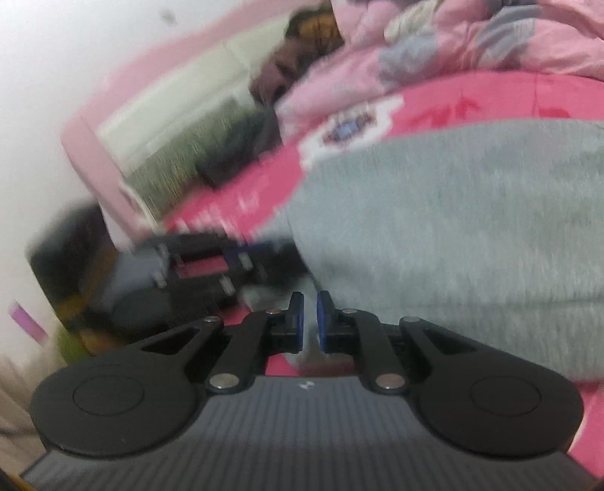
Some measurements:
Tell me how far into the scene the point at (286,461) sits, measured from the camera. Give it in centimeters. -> Around 3.3 cm.
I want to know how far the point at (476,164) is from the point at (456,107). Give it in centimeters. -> Roughly 21.6 cm in a straight line.
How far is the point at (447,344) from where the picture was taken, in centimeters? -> 7.3 cm, roughly.
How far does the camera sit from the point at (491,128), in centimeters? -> About 21.4 cm.
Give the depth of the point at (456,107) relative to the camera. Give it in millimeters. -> The camera is 360 mm from the point at (456,107).
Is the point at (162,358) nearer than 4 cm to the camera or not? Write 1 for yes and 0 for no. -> 0
